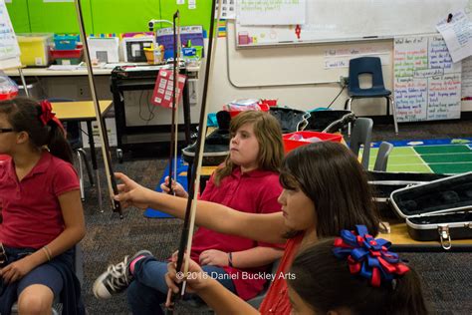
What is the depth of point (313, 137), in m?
2.375
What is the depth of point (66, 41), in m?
5.328
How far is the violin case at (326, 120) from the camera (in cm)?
316.6
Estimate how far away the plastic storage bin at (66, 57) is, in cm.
534.4
